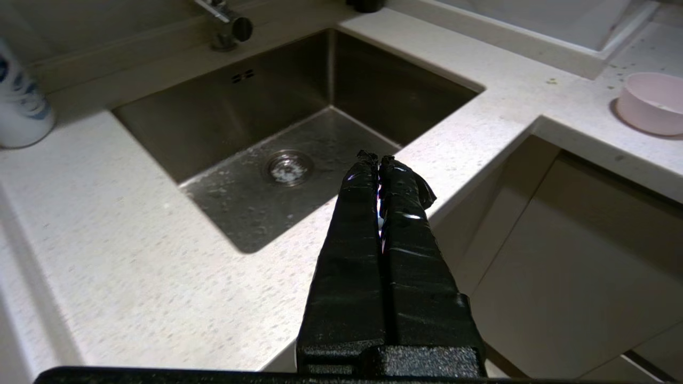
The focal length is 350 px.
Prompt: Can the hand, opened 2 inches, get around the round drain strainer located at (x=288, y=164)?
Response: no

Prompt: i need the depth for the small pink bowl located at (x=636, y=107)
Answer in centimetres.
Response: approx. 51.6 centimetres

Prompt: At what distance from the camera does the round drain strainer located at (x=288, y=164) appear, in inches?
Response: approx. 30.4 inches

